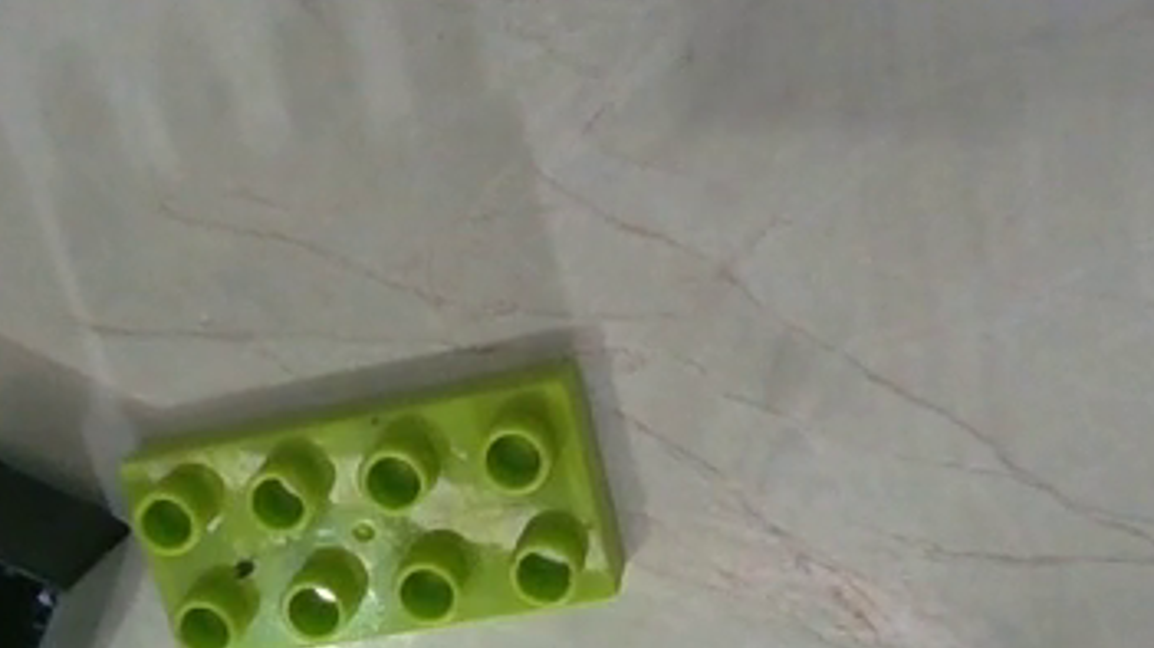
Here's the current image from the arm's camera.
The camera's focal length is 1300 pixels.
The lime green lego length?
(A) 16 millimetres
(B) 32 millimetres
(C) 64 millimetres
C
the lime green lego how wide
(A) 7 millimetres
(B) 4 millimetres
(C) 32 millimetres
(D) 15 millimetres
C
